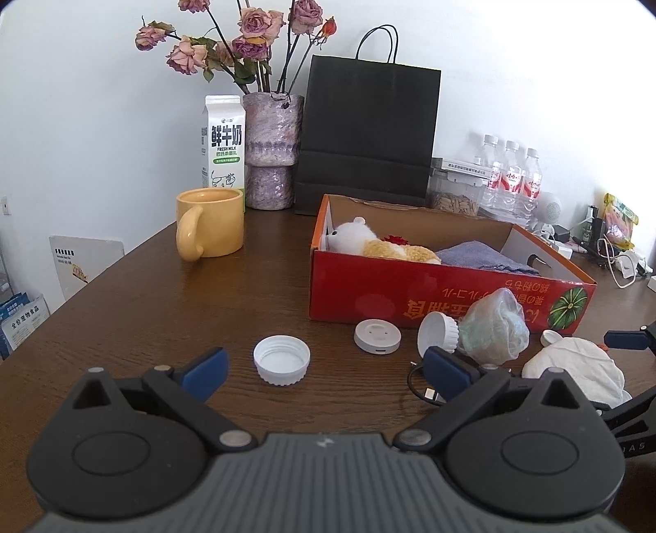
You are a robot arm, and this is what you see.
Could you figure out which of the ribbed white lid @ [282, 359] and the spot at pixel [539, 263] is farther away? spot at pixel [539, 263]
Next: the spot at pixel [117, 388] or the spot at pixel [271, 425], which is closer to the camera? spot at pixel [117, 388]
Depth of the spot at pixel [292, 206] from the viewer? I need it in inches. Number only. 25.3
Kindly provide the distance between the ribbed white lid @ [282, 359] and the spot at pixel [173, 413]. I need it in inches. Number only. 5.8
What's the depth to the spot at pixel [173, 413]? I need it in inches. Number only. 2.7
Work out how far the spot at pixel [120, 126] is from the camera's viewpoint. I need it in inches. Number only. 25.0
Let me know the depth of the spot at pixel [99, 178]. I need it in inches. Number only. 27.6
